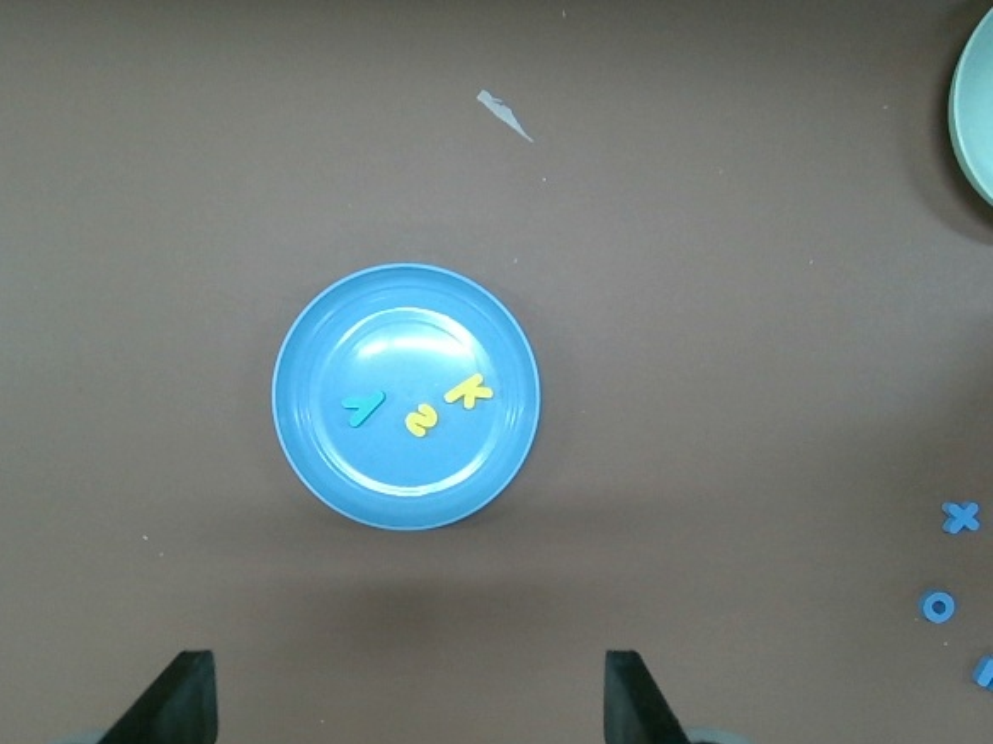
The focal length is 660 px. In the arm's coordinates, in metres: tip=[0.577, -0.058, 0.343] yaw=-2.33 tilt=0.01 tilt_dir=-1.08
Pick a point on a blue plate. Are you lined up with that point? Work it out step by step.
Blue plate: pixel (405, 386)
Where the gripper would land: (440, 459)
Gap right in the image ≈ -0.026 m
Gap up in the image ≈ 0.057 m
Image right, in the arm's axes = (cos(yaw), sin(yaw)) = (cos(-2.33), sin(-2.33)) = (-0.688, -0.725)
Image up, in the arm's axes = (-sin(yaw), cos(yaw)) = (0.725, -0.688)
Move = gap right × image right + gap up × image up = -0.026 × (-0.688, -0.725) + 0.057 × (0.725, -0.688) = (0.059, -0.020) m
Goal = tip + move = (0.577, -0.058) + (0.059, -0.020) = (0.636, -0.078) m
Distance to move = √(0.059² + (-0.020)²) = 0.062 m
Lined up (within 0.02 m)? 0.062 ≥ 0.02, so no
